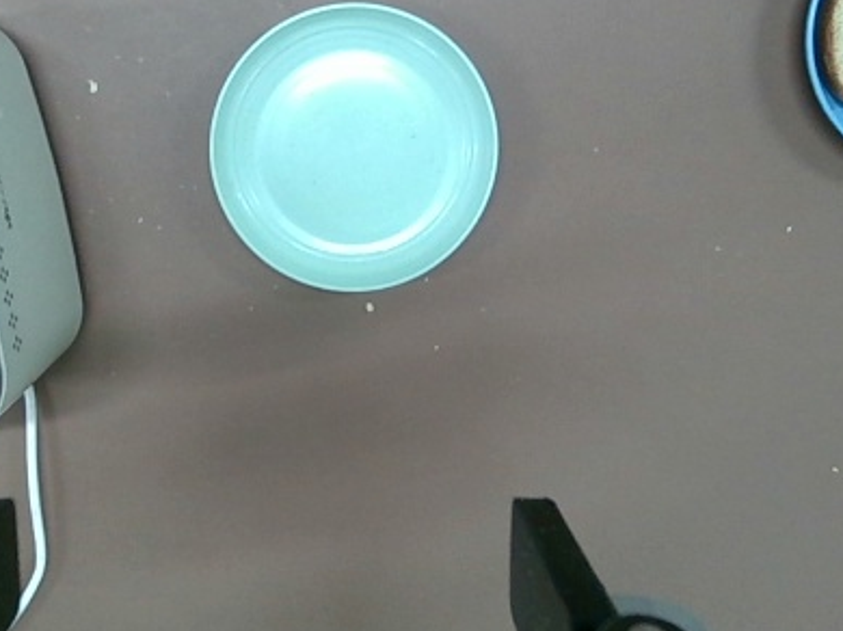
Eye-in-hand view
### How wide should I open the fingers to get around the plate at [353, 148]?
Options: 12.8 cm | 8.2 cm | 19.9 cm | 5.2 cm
19.9 cm

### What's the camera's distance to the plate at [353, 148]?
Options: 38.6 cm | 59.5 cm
59.5 cm

